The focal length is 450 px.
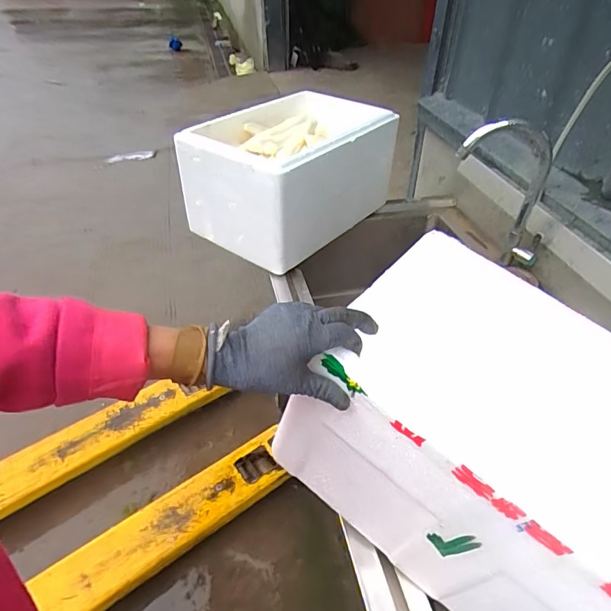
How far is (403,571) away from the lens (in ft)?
1.656

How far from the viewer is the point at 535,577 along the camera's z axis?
376mm

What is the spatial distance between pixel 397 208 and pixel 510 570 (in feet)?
3.071

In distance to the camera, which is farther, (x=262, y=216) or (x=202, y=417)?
(x=202, y=417)

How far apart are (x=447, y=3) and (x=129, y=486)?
1774 mm

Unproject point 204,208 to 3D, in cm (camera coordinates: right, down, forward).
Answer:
(-20.6, -19.8, 90.6)

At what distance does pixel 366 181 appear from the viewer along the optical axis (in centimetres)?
103.2

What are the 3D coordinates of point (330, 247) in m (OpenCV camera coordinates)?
(0.058, -0.132, 1.012)

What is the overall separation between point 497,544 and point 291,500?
3.283ft

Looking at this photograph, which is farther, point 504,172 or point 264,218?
point 504,172

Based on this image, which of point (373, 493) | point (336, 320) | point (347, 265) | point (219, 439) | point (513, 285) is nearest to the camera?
point (336, 320)

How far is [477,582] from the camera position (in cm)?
42.9

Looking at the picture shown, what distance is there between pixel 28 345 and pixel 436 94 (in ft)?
4.962

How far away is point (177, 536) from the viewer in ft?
3.683

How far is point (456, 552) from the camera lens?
424 mm

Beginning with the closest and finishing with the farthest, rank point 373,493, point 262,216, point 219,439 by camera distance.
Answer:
point 373,493 → point 262,216 → point 219,439

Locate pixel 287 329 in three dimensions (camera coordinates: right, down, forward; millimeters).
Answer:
(-16, 21, 391)

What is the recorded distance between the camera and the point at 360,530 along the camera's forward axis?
0.520 meters

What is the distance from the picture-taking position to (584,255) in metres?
0.832

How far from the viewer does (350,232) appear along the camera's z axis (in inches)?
42.06

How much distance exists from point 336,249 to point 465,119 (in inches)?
26.57

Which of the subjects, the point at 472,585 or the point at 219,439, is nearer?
the point at 472,585

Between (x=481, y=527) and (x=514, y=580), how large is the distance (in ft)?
0.205
